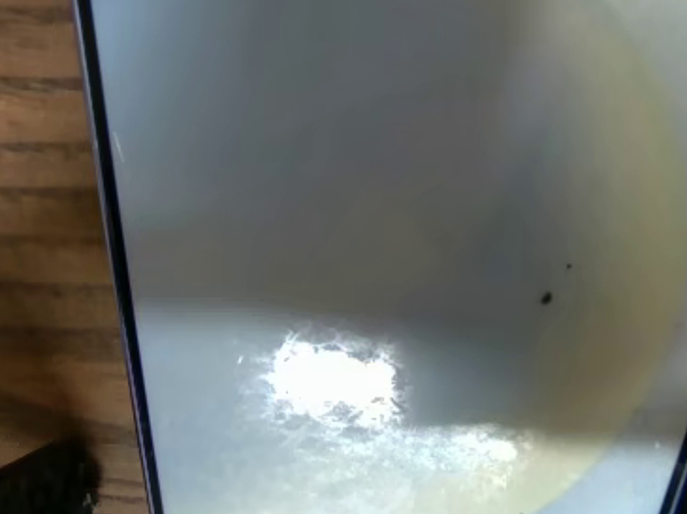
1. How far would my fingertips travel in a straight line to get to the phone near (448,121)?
About 5.7 centimetres.
